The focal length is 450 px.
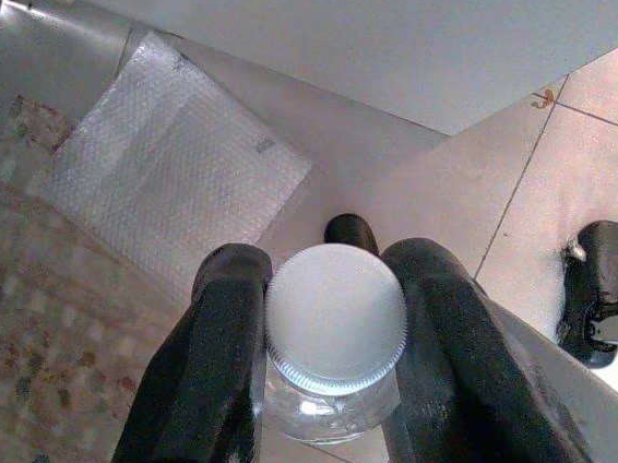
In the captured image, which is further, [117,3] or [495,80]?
[117,3]

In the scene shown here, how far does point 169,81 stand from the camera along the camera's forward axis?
0.628m

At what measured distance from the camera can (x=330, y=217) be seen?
2.042 feet

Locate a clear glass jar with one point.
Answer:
[335,316]

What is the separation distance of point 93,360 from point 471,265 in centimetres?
58.2

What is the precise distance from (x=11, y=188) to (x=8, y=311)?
197mm

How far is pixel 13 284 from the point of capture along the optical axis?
0.688 meters

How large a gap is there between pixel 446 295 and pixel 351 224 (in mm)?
520

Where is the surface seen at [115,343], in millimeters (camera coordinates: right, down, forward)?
(-296, 171, 669)

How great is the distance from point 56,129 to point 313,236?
16.52 inches

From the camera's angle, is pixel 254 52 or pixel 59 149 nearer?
pixel 254 52

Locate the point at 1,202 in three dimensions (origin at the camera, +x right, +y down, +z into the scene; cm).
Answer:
(-48.2, -4.5, 68.2)

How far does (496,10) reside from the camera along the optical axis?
0.806 feet

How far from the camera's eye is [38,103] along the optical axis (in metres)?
0.661

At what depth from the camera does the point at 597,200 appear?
0.604 metres

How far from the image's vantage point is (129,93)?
25.03 inches

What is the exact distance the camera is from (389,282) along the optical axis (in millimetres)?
86

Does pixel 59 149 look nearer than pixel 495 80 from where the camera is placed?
No
